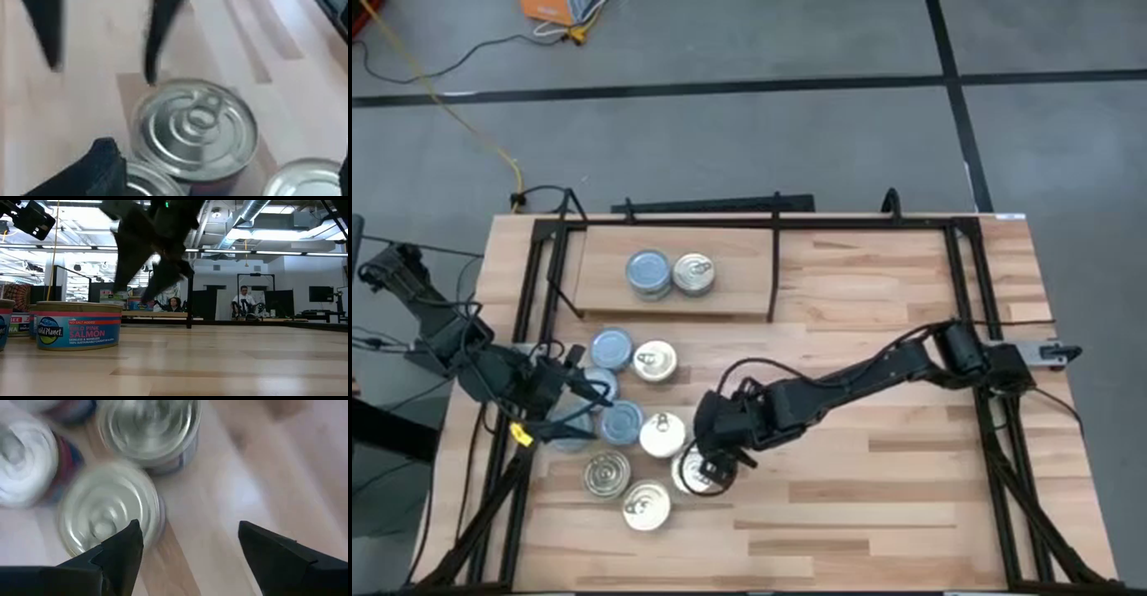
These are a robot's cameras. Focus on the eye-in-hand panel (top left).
[request] how wide the gold tin at (193, 129) is?
1: 0.081 m 2: 0.042 m
[reply] 1
[request] Estimate depth: the gold tin at (193, 129).
1: 0.312 m 2: 0.682 m 3: 0.143 m 4: 1.491 m
[reply] 1
